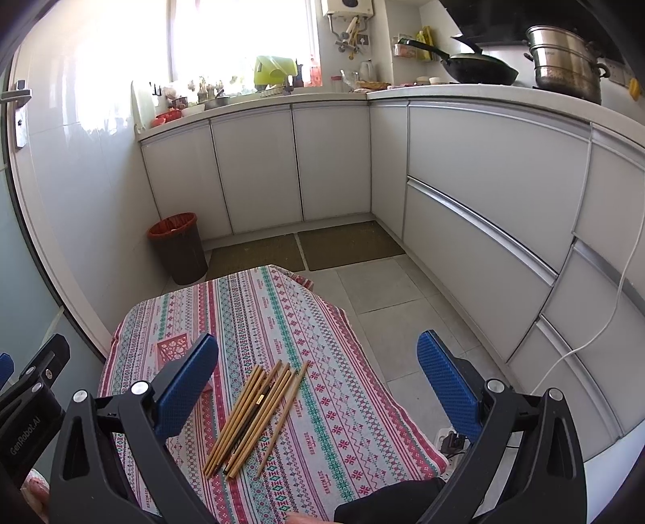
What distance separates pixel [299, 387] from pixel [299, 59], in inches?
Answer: 75.3 inches.
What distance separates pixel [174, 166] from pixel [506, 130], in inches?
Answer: 53.9 inches.
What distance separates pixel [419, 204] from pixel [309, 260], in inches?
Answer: 23.1 inches.
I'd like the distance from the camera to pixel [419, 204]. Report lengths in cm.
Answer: 91.4 centimetres.
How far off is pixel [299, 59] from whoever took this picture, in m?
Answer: 1.307 metres.
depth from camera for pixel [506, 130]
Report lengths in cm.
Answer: 39.9 centimetres.
